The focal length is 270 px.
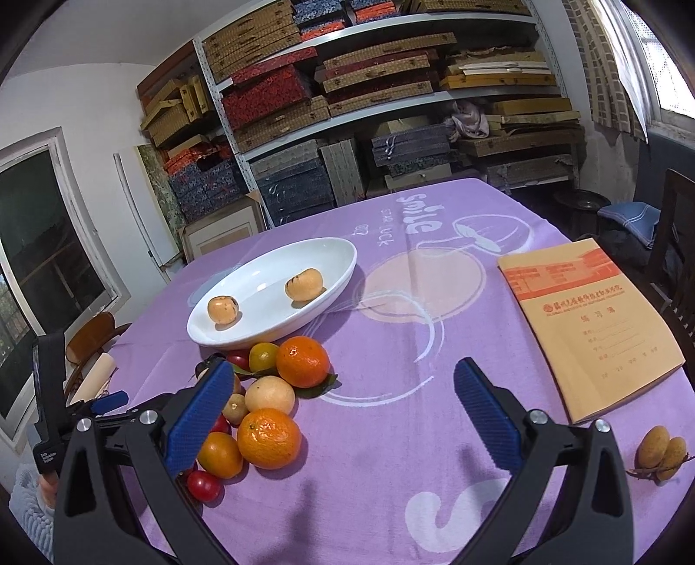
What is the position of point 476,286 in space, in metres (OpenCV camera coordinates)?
(0.147, 0.001, 0.268)

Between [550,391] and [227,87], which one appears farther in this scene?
[227,87]

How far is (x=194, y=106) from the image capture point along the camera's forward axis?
118.2 cm

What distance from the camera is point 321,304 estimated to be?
27.1 centimetres

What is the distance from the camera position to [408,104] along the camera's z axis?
41.72 inches

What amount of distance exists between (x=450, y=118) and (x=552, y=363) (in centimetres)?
145.3

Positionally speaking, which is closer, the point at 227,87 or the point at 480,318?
the point at 480,318

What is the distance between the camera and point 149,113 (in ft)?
3.76

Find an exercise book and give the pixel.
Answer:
[587,322]

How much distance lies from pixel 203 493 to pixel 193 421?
13.9cm

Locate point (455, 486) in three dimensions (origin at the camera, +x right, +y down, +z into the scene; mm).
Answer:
(68, 123, 118)

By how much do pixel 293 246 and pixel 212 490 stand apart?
39.0 centimetres

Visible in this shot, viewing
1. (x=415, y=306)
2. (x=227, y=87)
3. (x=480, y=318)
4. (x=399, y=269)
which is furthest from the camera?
(x=227, y=87)

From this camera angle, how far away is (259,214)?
1370 mm

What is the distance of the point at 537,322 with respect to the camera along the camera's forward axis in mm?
189

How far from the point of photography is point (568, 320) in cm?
17.3

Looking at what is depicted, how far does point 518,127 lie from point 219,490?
1.55 meters

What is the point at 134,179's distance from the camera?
46.60 inches
